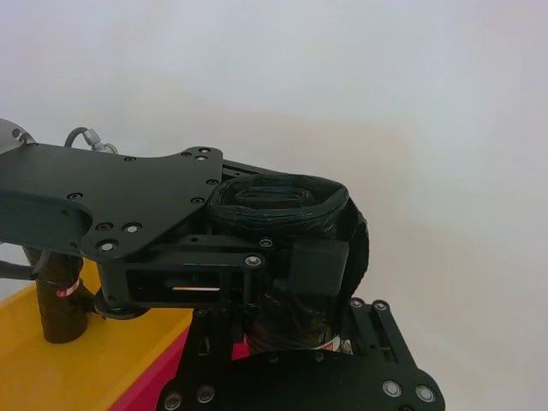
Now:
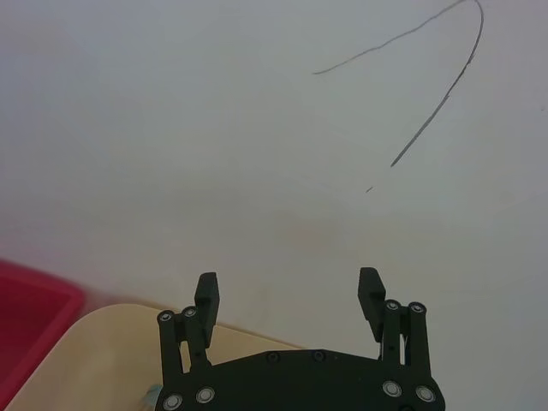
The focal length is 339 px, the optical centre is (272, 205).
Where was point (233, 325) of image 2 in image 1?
out of view
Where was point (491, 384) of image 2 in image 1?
out of view
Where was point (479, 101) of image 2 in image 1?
out of view
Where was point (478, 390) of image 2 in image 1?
out of view
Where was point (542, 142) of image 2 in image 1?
out of view
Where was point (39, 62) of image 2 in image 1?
[377, 189]
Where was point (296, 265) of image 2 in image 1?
out of view
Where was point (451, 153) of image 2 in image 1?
out of view
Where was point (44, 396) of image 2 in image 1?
out of view
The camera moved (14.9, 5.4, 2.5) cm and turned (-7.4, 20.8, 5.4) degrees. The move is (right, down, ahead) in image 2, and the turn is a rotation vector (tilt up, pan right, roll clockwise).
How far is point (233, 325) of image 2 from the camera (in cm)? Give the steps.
In image 1: out of view, so can't triangulate
Depth by eye ≈ 36.8 cm
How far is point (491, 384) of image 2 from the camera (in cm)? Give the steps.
In image 1: out of view, so can't triangulate
Depth by eye ≈ 33.6 cm
